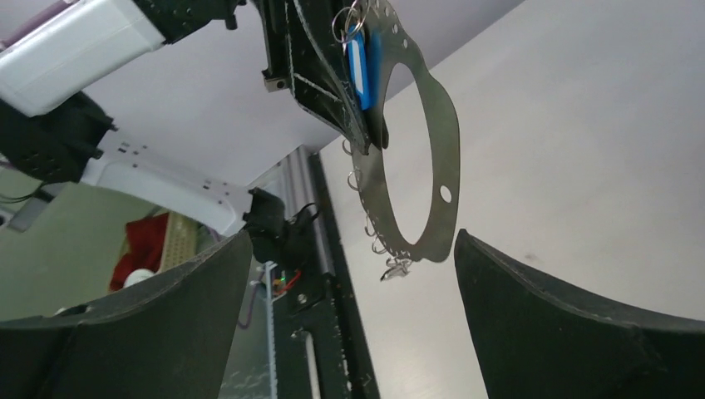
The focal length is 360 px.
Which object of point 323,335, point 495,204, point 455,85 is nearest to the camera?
point 495,204

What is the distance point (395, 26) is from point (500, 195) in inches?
13.45

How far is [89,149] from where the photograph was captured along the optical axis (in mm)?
398

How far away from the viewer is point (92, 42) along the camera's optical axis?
0.308 meters

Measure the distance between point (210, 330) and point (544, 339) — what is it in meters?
0.090

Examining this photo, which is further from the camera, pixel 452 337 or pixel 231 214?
pixel 231 214

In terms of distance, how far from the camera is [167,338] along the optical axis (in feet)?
0.268

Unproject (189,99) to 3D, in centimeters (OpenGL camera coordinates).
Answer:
(-33.0, 19.9, -70.8)

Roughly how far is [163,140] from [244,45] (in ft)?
0.890

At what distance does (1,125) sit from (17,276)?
68.04 inches

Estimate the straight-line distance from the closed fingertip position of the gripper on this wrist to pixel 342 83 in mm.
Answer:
115

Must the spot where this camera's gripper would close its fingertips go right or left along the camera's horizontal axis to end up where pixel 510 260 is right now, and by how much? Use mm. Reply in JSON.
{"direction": "right", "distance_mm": 50}

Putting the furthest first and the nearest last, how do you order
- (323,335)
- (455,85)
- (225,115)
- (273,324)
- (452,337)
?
(225,115) → (455,85) → (273,324) → (323,335) → (452,337)

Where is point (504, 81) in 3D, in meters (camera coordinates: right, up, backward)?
(0.239, 0.189, -0.573)

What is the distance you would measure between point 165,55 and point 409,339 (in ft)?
2.077

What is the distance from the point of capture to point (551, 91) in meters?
0.508

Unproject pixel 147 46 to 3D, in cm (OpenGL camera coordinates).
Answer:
(-18.3, 13.5, -31.2)

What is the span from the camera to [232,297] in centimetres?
12.5

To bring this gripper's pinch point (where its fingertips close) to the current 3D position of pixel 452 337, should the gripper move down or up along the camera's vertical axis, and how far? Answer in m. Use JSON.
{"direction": "down", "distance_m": 0.139}

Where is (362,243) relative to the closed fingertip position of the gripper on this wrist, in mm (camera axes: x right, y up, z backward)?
(13, -51, -414)

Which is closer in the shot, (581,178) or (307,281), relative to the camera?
(581,178)

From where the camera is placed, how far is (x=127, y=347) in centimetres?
6.8

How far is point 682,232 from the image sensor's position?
33.4 centimetres

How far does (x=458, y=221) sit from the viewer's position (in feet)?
1.579

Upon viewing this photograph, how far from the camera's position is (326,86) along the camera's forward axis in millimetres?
243

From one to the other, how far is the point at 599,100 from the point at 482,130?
151 mm

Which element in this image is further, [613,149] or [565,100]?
[565,100]
